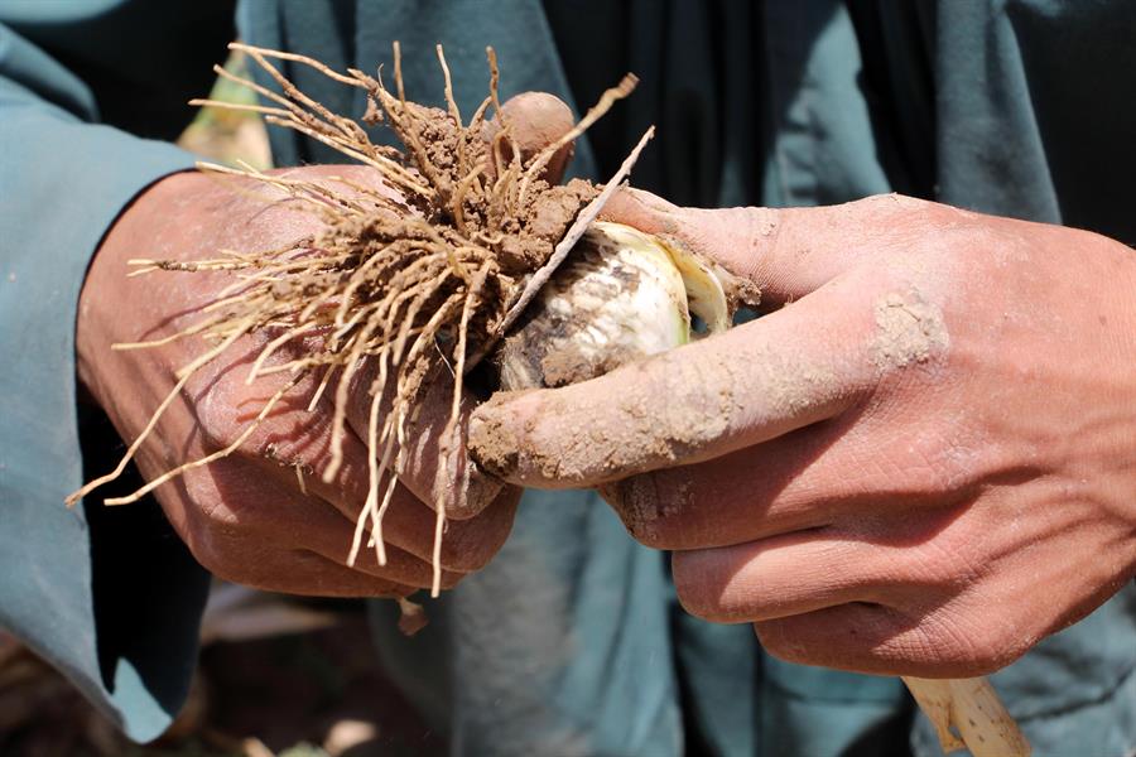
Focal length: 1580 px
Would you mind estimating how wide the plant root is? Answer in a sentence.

The physical width of the plant root comes out to 7.0 centimeters.

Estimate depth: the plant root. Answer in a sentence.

The plant root appears at a camera distance of 28.2 centimeters.

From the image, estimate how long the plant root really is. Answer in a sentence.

At full length, the plant root measures close to 10.5 centimeters.

